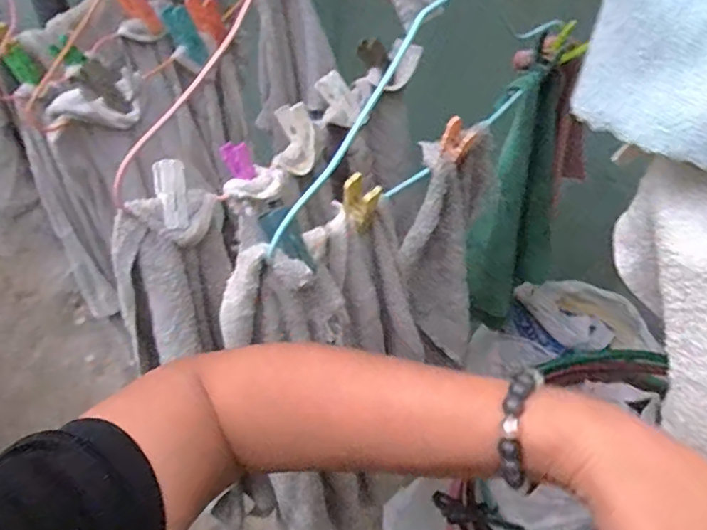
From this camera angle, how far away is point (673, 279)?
0.287m

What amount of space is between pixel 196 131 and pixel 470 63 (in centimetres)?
34.8

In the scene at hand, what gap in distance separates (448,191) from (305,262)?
17.4cm

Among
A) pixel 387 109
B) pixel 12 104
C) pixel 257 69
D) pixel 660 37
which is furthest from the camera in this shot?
pixel 257 69

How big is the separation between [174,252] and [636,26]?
0.386 metres

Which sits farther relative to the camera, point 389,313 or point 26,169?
point 26,169

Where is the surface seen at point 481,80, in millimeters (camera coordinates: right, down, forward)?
(156, -225, 661)

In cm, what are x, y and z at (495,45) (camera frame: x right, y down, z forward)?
(16.5, -25.6, 63.5)

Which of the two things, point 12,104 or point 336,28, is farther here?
point 336,28

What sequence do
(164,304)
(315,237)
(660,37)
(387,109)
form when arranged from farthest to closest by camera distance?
(387,109), (164,304), (315,237), (660,37)

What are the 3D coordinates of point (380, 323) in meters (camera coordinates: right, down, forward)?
(0.028, 0.060, 0.556)

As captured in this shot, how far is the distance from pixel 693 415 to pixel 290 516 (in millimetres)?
513

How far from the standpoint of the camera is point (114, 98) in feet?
1.828

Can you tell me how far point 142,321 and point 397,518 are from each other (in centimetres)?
102.5

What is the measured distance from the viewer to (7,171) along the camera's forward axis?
668 millimetres

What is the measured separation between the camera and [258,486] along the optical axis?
0.863m

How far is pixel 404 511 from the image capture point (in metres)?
1.322

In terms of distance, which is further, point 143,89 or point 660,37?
point 143,89

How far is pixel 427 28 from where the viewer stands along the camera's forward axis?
620 millimetres

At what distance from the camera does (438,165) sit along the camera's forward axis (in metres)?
0.507

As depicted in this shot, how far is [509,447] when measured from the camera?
24.9 cm

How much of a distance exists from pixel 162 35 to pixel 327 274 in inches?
18.71

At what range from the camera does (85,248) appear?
0.716 meters
